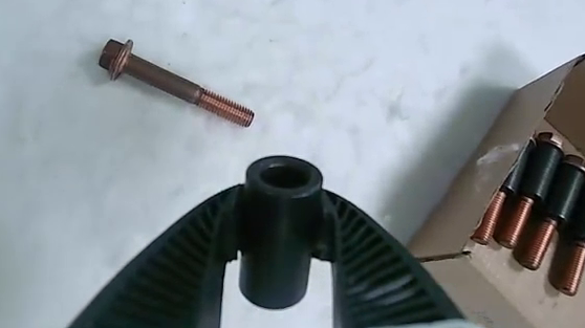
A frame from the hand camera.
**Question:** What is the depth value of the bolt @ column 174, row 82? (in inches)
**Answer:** That's 8.6in.

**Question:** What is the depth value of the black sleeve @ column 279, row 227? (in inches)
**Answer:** That's 4.7in.

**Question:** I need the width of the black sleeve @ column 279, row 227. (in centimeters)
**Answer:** Close to 2.1cm.

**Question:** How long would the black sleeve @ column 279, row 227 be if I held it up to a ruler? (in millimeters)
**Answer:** That's around 41mm.

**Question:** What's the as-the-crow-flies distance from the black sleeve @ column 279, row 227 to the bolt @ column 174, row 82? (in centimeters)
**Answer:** approx 12.2cm

